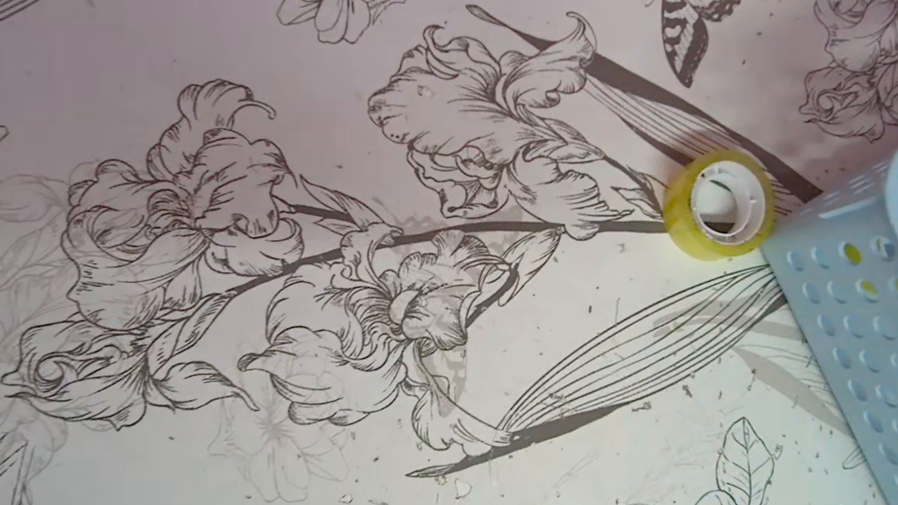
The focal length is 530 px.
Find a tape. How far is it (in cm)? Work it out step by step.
Location: (719, 198)
Edges: (664, 217), (773, 193)
Apparent size = sqrt((773 - 664)**2 + (217 - 193)**2) = 112 px
Physical size ~ 4.9 cm
Distance = focal length * physical size / apparent size = 530 * 4.9 / 112 = 23.2 cm
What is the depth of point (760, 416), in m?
0.251
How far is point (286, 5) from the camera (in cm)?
23.2
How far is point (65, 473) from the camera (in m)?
0.207
